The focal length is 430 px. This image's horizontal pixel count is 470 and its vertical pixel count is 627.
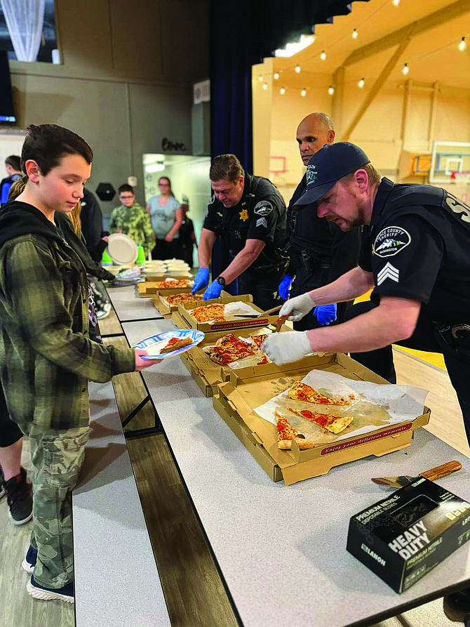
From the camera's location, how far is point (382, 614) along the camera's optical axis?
0.72m

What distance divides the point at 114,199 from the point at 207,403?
5469mm

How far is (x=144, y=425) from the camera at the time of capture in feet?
9.09

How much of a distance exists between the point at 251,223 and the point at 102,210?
4.10 metres

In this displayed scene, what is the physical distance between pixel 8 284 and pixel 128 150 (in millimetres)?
5653

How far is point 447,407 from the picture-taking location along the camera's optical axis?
3037 millimetres

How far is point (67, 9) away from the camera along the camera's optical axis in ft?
18.5

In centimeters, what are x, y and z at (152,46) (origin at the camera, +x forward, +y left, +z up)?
(615, 117, 379)

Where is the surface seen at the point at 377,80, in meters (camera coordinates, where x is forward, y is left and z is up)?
(7.61, -2.51, 4.10)

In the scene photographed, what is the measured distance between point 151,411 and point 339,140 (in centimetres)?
756

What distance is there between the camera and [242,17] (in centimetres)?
449

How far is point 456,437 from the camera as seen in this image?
8.68ft

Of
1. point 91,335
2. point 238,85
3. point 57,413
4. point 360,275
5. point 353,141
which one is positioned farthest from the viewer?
point 353,141

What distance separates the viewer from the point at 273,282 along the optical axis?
3021 mm

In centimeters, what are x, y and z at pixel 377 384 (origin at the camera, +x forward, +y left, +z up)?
(136, -45, -22)

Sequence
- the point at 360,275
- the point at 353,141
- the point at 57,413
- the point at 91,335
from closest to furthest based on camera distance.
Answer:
the point at 57,413 → the point at 360,275 → the point at 91,335 → the point at 353,141

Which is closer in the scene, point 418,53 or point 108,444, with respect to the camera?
point 108,444

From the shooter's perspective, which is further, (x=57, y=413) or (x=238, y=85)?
(x=238, y=85)

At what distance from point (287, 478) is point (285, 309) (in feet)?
3.20

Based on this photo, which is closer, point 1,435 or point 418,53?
point 1,435

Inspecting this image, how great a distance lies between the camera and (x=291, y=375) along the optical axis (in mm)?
1482

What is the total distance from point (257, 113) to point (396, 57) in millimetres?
3106

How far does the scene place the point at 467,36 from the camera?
6453 millimetres
